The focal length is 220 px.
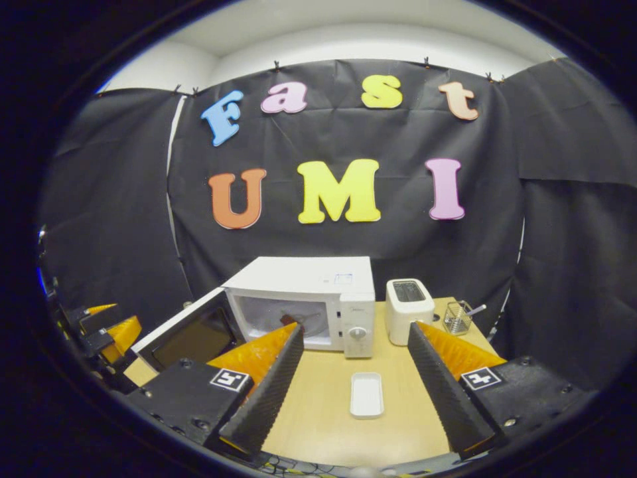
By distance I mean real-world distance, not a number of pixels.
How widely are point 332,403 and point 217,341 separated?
0.345 meters

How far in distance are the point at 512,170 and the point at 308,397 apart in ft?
4.332

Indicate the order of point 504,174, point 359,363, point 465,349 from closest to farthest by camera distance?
point 465,349 < point 359,363 < point 504,174

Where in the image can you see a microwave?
[318,292]

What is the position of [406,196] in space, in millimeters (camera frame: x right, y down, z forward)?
(383, -215, 853)

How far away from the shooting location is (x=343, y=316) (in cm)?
47.2

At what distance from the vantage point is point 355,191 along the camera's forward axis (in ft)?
2.988

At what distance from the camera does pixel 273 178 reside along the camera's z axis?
93.4 centimetres

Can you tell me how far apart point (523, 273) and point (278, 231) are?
49.99 inches

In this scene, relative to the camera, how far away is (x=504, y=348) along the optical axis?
2.252 ft

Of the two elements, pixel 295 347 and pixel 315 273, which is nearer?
pixel 295 347

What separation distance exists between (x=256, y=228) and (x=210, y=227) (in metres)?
0.288

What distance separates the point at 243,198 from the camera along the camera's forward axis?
974 millimetres

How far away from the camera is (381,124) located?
0.815 metres

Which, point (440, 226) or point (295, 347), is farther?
point (440, 226)

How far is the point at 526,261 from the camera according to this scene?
639 millimetres

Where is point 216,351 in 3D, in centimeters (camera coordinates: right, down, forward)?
(-28.6, 33.2, 43.8)

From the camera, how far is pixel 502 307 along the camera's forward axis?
2.593 ft
